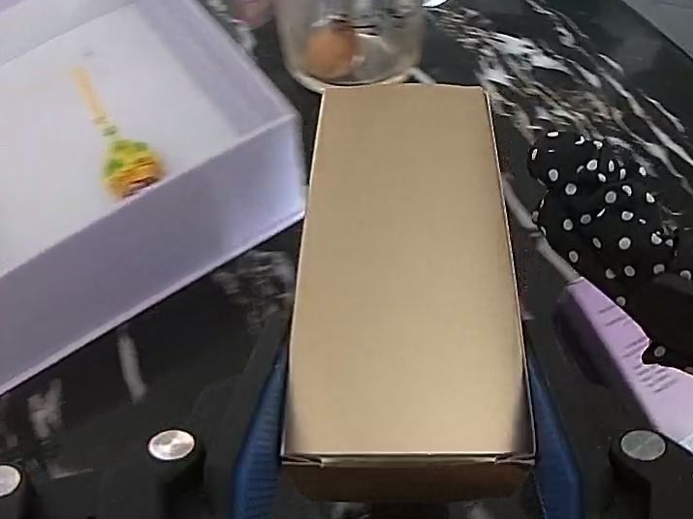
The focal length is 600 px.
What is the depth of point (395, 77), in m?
0.311
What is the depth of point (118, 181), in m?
0.240
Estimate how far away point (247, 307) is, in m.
0.229
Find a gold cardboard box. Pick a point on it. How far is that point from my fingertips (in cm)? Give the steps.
Where the fingertips would meet: at (399, 332), depth ~ 13.1 cm
Gold cardboard box: at (405, 402), depth ~ 10.0 cm
Forward = object depth - fingertip depth = 10.0 - 13.1 = -3.1 cm
Right of the fingertips ~ 0.1 cm
Down from the fingertips ~ 0.5 cm
Straight-line distance = sqrt(forward**2 + right**2 + down**2) = sqrt((-3.1)**2 + 0.1**2 + 0.5**2) = 3.1 cm
